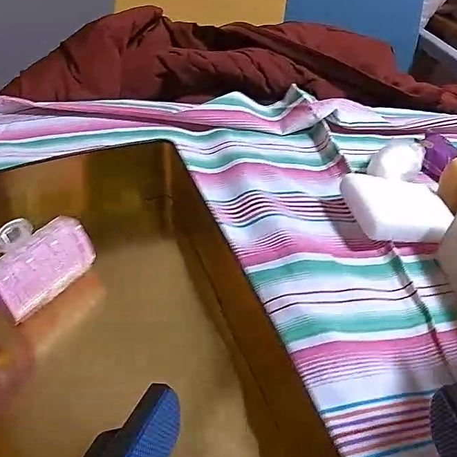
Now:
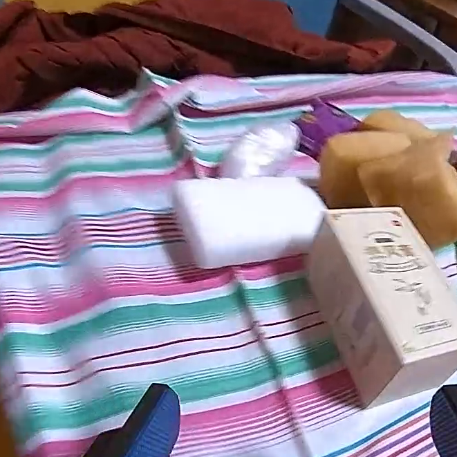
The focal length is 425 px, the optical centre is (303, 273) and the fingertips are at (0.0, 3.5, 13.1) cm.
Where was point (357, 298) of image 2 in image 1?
out of view
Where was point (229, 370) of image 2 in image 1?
[394, 314]
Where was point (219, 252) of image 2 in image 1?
[385, 227]
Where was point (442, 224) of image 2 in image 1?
out of view
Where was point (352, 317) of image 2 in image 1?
out of view
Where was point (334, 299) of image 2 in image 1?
out of view
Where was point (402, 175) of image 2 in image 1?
out of view
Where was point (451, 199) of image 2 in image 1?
out of view
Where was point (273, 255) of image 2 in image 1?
[417, 239]
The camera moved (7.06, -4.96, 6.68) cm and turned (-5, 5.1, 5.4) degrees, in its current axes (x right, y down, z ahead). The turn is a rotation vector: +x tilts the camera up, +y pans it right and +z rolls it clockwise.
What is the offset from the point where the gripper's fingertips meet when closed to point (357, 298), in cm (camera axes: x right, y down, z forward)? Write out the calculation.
Match in image 1: out of view, so can't triangulate
Estimated depth ≈ 20.0 cm
Right of the camera = (x − centre x) × depth / focal length = (357 − 303) × 20.0 / 425 = 2.5 cm
Down from the camera = (y − centre y) × depth / focal length = (298 − 273) × 20.0 / 425 = 1.2 cm
Offset = (right, down, depth) − fingertips = (2.5, 1.2, 20.0) − (0.0, 3.5, 13.1) = (2.5, -2.3, 6.9) cm
If I closed now, would that point be between the fingertips? no
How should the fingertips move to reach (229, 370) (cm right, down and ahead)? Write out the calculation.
Match in image 1: (394, 314)
Lens distortion: small
With the camera's turn undone = (394, 314) rotated by (5, -5.1, -5.4) degrees = (356, 270)
Parallax in x = 356 − 229 = 127 px
Pixels from centre = 356 − 303 = 53 px
Depth = (focal length × move right − pixels from centre × move ahead) / parallax = (425 × 7.06 − 53 × 6.68) / 127 = (3000.5 − 354.04) / 127 = 2646.46 / 127 = 20.8 cm
Right of the camera = (x − centre x) × depth / focal length = (229 − 303) × 20.8 / 425 = -3.6 cm
Down from the camera = (y − centre y) × depth / focal length = (370 − 273) × 20.8 / 425 = 4.7 cm
Offset = (right, down, depth) − fingertips = (-3.6, 4.7, 20.8) − (0.0, 3.5, 13.1) = (-3.6, 1.2, 7.7) cm
If I closed now, would that point be between the fingertips? no
